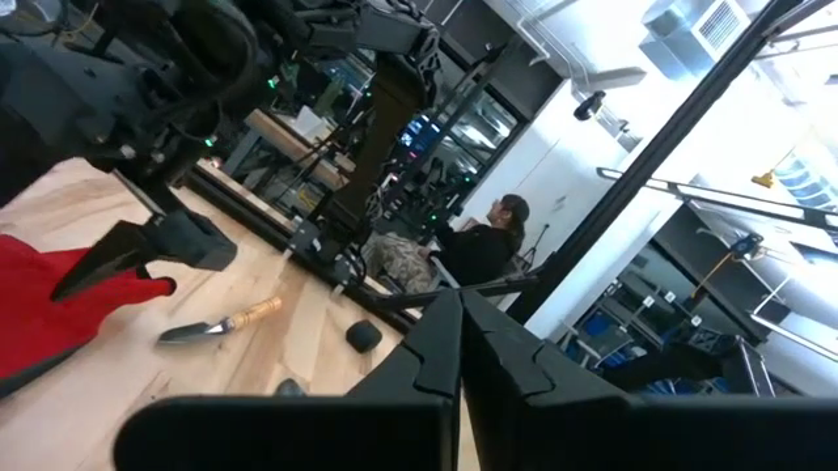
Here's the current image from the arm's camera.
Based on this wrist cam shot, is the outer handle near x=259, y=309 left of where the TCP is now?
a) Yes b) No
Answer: a
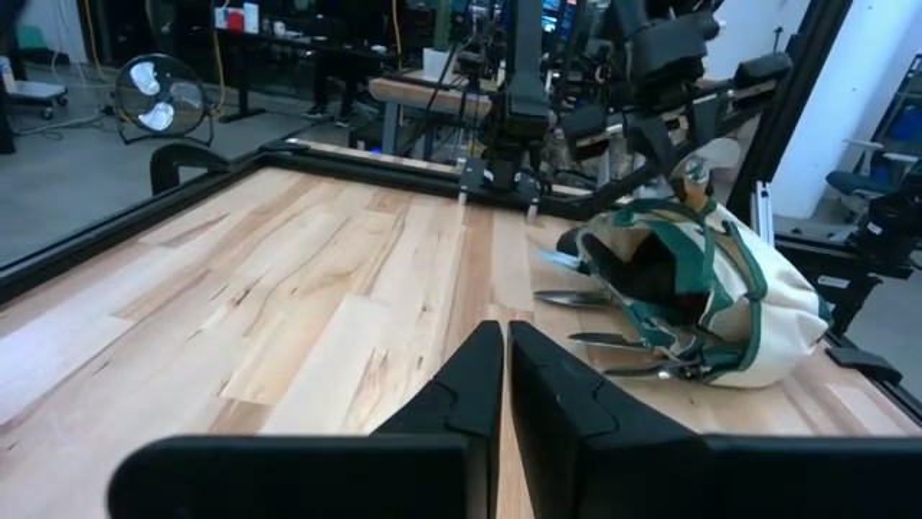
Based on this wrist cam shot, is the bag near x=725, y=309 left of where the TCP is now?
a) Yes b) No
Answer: b
